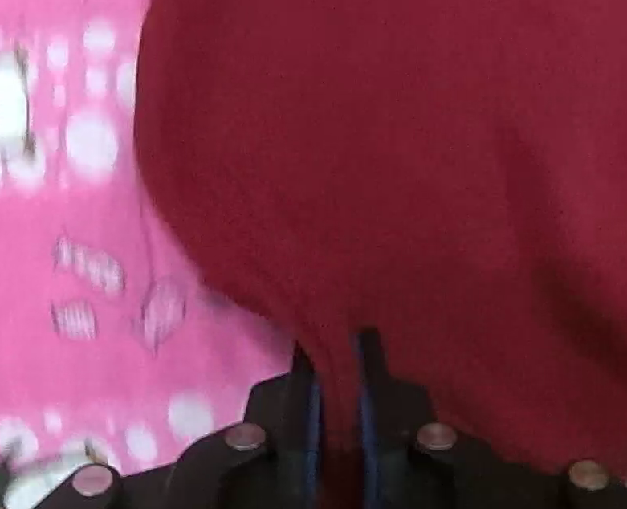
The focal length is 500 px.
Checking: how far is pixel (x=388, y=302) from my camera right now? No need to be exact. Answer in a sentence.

I'd estimate 15 cm.

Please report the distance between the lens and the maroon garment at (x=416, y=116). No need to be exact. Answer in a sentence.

I'd say 17 cm.

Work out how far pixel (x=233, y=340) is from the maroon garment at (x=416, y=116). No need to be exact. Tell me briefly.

approx 10 cm

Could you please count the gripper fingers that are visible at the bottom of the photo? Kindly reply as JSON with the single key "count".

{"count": 2}

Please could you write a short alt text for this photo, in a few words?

Robot gripper at dark red cloth on pink patterned fabric

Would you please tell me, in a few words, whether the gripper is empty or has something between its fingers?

Fabric between its fingers

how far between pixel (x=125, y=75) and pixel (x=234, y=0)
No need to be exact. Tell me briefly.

roughly 5 cm

